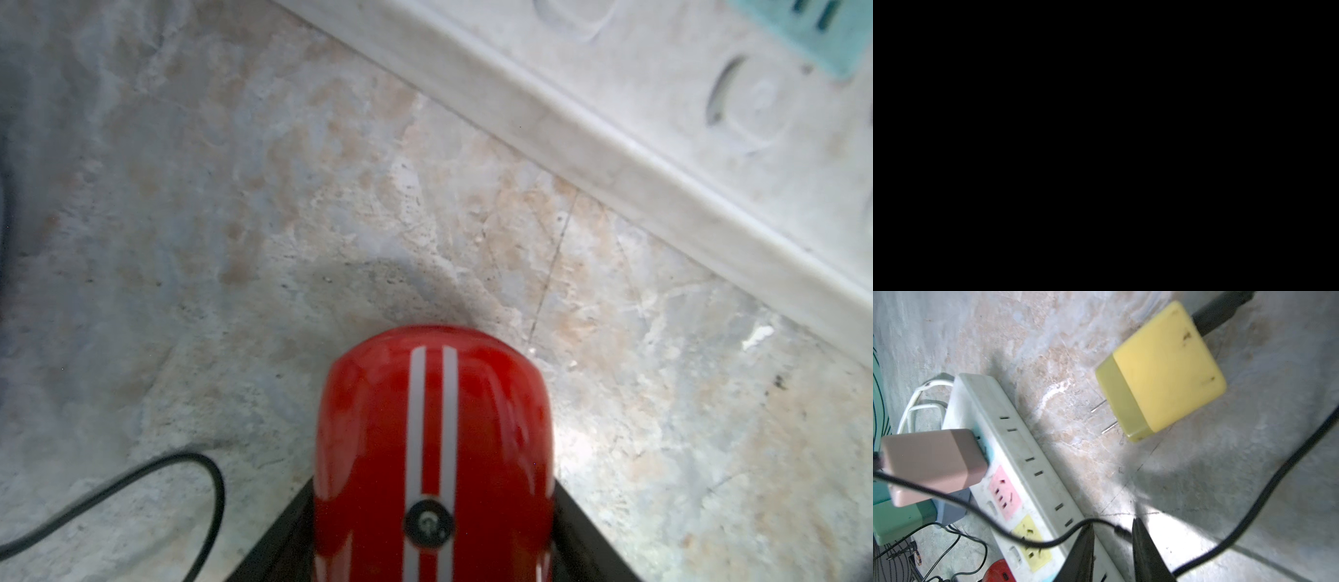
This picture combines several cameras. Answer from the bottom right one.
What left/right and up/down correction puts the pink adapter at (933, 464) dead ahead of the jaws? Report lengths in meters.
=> left: 0.119 m, up: 0.022 m
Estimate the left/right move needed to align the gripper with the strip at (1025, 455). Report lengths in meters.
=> left: 0.068 m
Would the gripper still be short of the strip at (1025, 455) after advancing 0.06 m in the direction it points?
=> no
